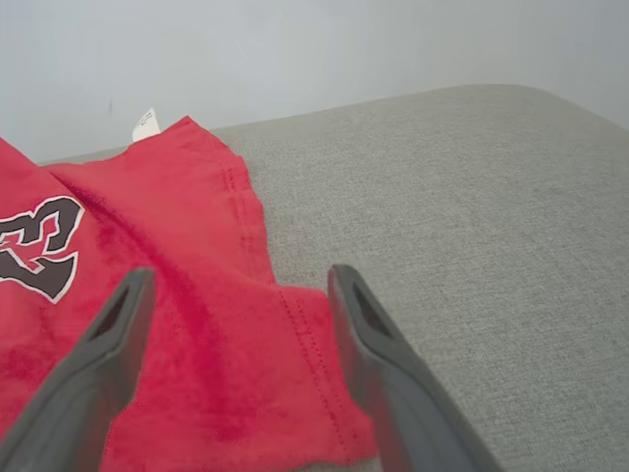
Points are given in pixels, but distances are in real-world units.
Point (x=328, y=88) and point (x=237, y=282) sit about 48 centimeters from each other.
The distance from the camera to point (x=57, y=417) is 6 centimeters.
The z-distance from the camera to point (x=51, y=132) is 57 centimeters.
